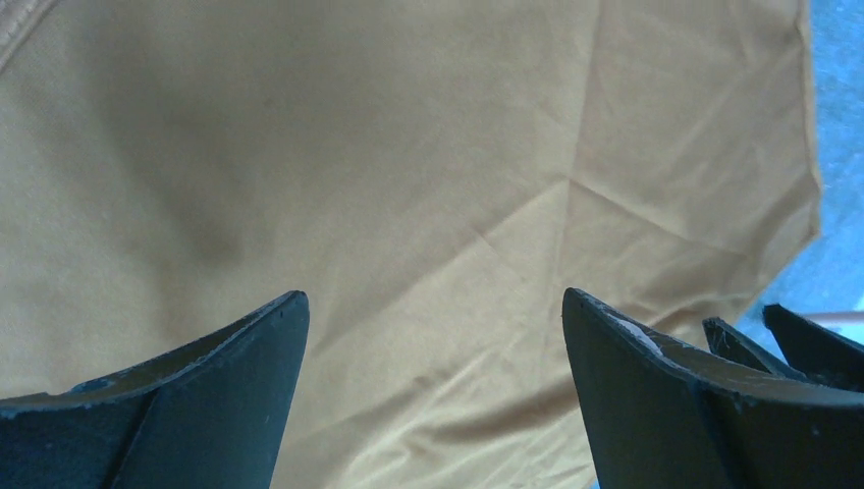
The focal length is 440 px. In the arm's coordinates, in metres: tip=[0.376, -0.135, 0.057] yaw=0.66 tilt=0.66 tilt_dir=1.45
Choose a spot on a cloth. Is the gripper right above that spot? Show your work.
Cloth: at (408, 204)
Where the gripper would land: (379, 248)
Error right in the image ≈ 0.014 m
Error up in the image ≈ 0.018 m
Image right, in the arm's axes = (cos(yaw), sin(yaw)) = (cos(0.66), sin(0.66)) = (0.790, 0.613)
Image up, in the arm's axes = (-sin(yaw), cos(yaw)) = (-0.613, 0.790)
Move = error right * image right + error up * image up = 0.014 * (0.790, 0.613) + 0.018 * (-0.613, 0.790) = (0.000, 0.023) m
New position = tip + move = (0.376, -0.135) + (0.000, 0.023) = (0.376, -0.112) m
Length of the move = sqrt(0.000^2 + 0.023^2) = 0.023 m
Lined up (within 0.02 m)? 0.023 >= 0.02, so no
